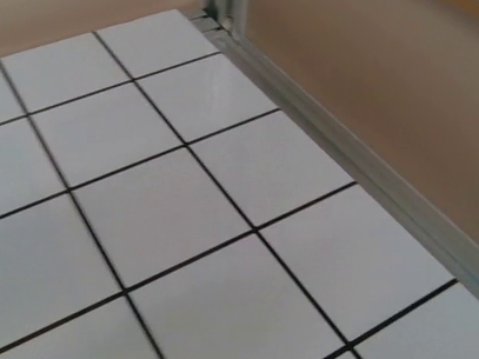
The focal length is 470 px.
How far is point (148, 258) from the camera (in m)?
0.314
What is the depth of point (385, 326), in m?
0.287
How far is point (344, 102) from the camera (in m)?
0.434
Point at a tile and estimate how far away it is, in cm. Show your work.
Pixel: (360, 264)
Opposite edges: (316, 205), (400, 309)
Size in the image = sqrt((400 - 316)**2 + (309 - 205)**2) = 134 px
Physical size ~ 9.4 cm
Depth = focal length * physical size / size in the image = 470 * 9.4 / 134 = 33.0 cm
